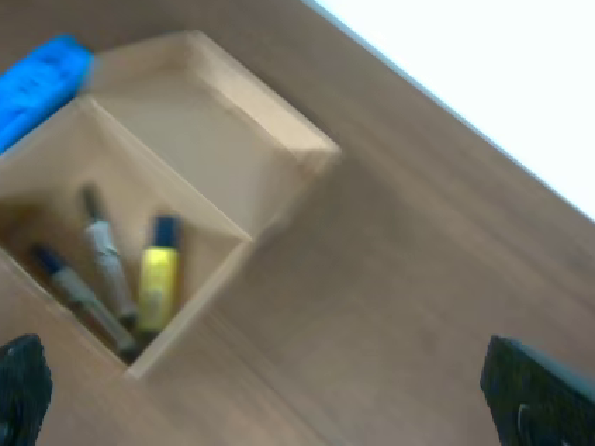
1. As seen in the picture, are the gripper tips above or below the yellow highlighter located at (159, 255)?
The gripper tips appear below the yellow highlighter located at (159, 255) in the picture.
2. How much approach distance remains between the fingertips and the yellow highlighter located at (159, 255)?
12 inches ahead.
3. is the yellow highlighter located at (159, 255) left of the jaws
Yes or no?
Yes.
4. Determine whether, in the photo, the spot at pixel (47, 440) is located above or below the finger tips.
The spot at pixel (47, 440) appears below the finger tips in the photo.
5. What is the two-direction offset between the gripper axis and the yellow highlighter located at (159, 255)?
Move the gripper 4 inches left and 6 inches down.
